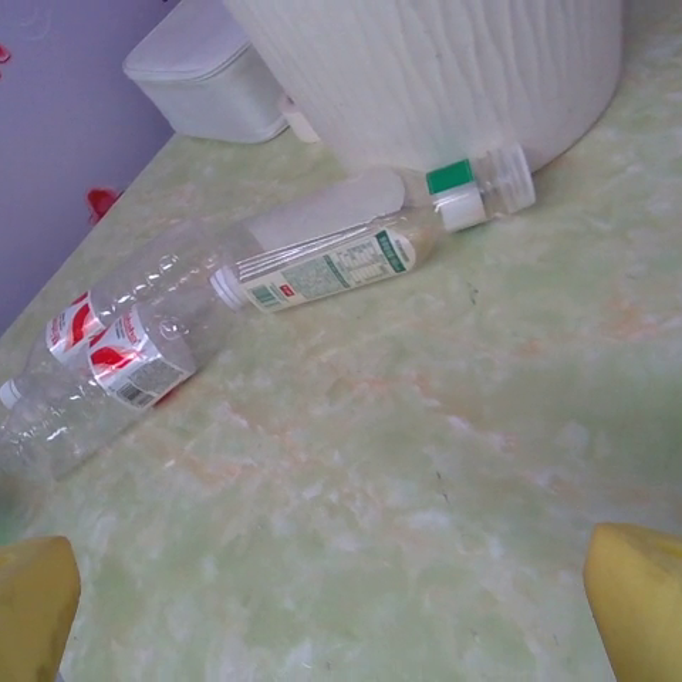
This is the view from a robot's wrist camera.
<question>The bottle at x=475, y=191 within 20 inches of the fingers' ends? Return a boolean.</question>
<answer>true</answer>
